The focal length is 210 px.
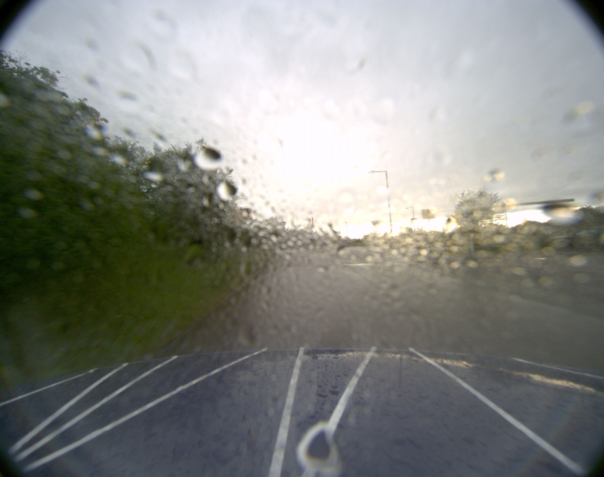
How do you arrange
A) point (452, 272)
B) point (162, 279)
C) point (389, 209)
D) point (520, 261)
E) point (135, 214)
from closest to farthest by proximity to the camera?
1. point (135, 214)
2. point (162, 279)
3. point (452, 272)
4. point (520, 261)
5. point (389, 209)

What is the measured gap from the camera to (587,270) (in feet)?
21.9

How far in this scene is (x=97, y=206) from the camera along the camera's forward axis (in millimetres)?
2908

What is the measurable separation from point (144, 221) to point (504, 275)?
395 inches

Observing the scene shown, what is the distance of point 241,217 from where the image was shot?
34.8ft

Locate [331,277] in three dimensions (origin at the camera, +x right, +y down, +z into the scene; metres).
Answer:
(1.12, 1.47, 8.43)

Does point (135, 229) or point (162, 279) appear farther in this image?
point (162, 279)

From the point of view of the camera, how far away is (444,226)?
258 ft

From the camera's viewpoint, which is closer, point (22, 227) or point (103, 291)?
point (22, 227)

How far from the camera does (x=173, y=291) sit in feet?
17.9

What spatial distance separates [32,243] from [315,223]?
143ft

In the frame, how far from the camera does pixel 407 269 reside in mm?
9687

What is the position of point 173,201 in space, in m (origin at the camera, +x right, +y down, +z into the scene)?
(-6.17, -1.87, 10.10)

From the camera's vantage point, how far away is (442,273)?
837cm

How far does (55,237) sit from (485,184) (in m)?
34.7

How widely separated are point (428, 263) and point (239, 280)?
8943 mm

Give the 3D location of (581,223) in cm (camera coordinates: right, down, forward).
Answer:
(5904, -359, 4497)

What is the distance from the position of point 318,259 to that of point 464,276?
889 cm

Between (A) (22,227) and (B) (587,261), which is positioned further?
(B) (587,261)

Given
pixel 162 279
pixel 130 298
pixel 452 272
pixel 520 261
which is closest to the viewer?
pixel 130 298

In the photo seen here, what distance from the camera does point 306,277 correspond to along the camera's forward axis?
881 cm

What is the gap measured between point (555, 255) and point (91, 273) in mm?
17714

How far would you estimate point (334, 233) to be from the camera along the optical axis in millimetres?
74827
